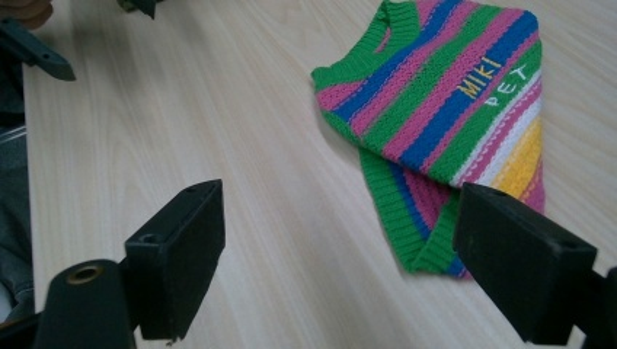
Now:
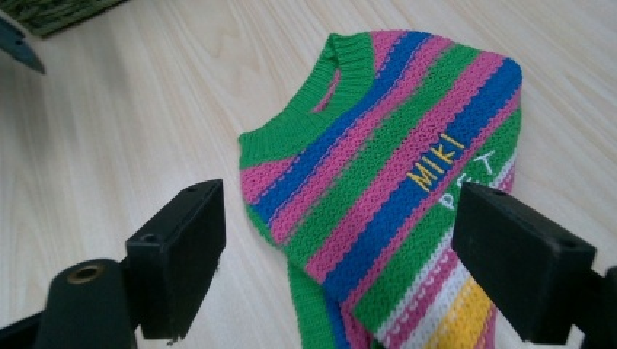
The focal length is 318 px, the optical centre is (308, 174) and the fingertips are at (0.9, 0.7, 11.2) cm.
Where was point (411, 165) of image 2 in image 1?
[459, 80]
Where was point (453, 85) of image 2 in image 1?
[487, 27]
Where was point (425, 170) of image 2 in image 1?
[471, 84]
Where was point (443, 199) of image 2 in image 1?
[488, 101]
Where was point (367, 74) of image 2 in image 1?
[414, 28]
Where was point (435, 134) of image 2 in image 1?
[477, 58]
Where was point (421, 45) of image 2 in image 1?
[456, 6]
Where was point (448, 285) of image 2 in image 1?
[501, 151]
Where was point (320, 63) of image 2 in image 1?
[374, 23]
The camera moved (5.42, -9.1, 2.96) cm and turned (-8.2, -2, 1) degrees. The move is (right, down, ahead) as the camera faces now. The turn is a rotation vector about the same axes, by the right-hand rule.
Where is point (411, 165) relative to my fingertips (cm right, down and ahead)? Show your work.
Same point in image 1: (459, 80)
Lens distortion: small
With the camera's turn undone = (459, 80) rotated by (8.2, 2, -1) degrees = (480, 23)
Shift in y = 23 - 165 = -142 px
Pixels from centre = 23 - 174 = -151 px
Depth = (focal length × move down - pixels from centre × move ahead) / shift = (318 × (-9.1) - (-151) × 2.96) / (-142) = (-2893.8 - (-446.96)) / (-142) = -2446.84 / (-142) = 17.2 cm
Right of the camera = (x - centre x) × depth / focal length = (411 - 308) × 17.2 / 318 = 5.6 cm
Down from the camera = (y - centre y) × depth / focal length = (165 - 174) × 17.2 / 318 = -0.5 cm
From the fingertips = (right, down, depth) - fingertips = (5.6, -0.5, 17.2) - (0.9, 0.7, 11.2) = (4.7, -1.2, 6.0) cm
Between the fingers? no
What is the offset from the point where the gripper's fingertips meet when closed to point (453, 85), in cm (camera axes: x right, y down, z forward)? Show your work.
Same point in image 1: (487, 27)
Lens distortion: small
With the camera's turn undone = (487, 27) rotated by (8.2, 2, -1) degrees = (515, -40)
Shift in y = -40 - 85 = -125 px
Pixels from centre = -40 - 174 = -214 px
Depth = (focal length × move down - pixels from centre × move ahead) / shift = (318 × (-9.1) - (-214) × 2.96) / (-125) = (-2893.8 - (-633.44)) / (-125) = -2260.36 / (-125) = 18.1 cm
Right of the camera = (x - centre x) × depth / focal length = (453 - 308) × 18.1 / 318 = 8.3 cm
Down from the camera = (y - centre y) × depth / focal length = (85 - 174) × 18.1 / 318 = -5.1 cm
From the fingertips = (right, down, depth) - fingertips = (8.3, -5.1, 18.1) - (0.9, 0.7, 11.2) = (7.4, -5.8, 6.9) cm
Between the fingers? no
